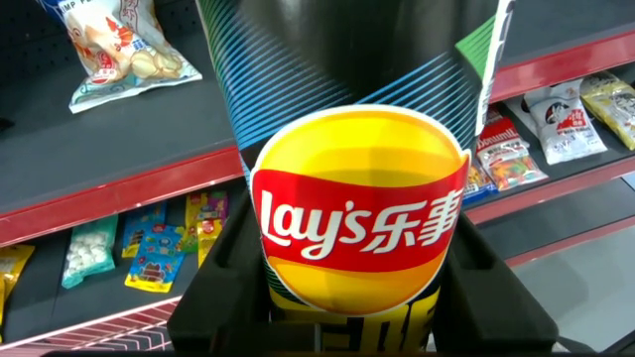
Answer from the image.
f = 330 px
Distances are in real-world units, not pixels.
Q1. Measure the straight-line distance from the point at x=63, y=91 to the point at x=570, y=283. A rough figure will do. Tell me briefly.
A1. Estimated: 1459 mm.

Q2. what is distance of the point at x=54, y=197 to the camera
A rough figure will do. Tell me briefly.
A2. 375 mm.

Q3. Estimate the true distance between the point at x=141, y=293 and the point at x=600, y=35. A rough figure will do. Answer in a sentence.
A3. My estimate is 923 mm.

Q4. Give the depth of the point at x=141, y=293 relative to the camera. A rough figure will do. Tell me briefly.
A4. Around 725 mm.

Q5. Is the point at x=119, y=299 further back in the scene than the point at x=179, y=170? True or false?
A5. True.

